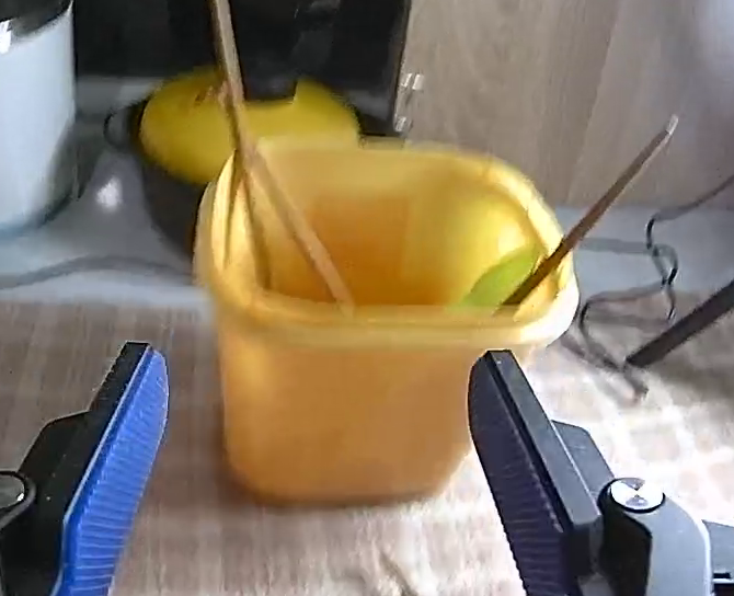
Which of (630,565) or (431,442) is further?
(431,442)

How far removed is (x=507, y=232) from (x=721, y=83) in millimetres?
389

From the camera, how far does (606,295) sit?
49.1 centimetres

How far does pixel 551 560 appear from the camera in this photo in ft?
0.258

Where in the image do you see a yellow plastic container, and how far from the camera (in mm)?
(341,385), 248 mm

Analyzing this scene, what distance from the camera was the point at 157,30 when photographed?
53.5 centimetres

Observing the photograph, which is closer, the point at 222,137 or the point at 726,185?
the point at 222,137

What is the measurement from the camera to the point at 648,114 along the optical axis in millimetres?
545

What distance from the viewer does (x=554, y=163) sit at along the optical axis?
55.5cm

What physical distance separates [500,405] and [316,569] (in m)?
0.226

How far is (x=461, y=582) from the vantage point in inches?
12.02

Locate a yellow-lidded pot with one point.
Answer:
(261, 116)

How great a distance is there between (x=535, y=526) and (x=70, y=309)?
0.358 meters

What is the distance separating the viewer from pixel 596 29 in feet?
1.599

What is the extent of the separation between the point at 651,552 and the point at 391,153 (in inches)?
10.24

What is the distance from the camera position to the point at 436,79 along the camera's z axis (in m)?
0.487

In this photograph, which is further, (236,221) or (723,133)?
(723,133)

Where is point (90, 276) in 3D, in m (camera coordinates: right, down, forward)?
(-0.176, -0.010, 0.407)

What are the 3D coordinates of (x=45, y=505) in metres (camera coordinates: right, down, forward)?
(-0.039, 0.027, 0.075)
